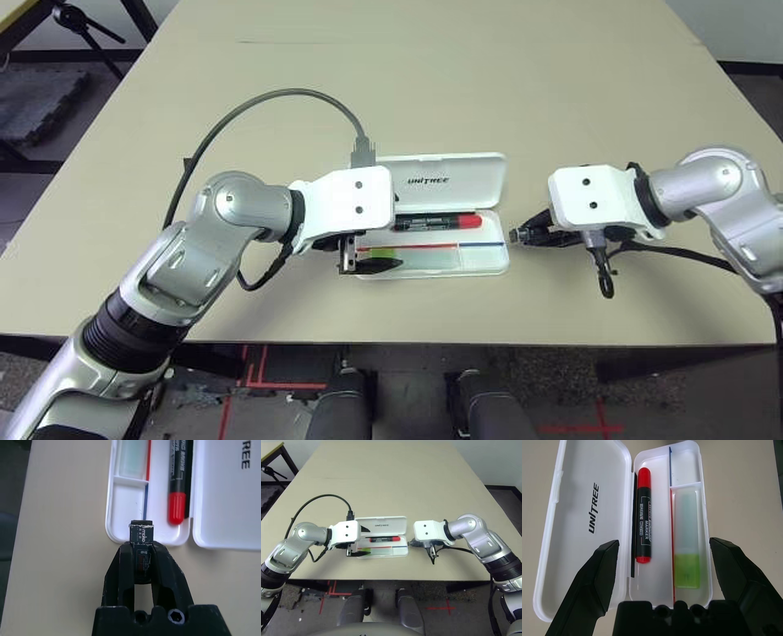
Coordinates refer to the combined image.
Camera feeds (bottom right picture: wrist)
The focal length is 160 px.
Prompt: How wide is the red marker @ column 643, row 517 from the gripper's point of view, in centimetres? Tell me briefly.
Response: Maybe 1.8 centimetres.

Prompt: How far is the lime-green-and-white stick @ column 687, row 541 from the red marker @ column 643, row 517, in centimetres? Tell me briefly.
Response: It comes to 5.8 centimetres.

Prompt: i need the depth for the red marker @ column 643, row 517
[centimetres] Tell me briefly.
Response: Its depth is about 19.0 centimetres.

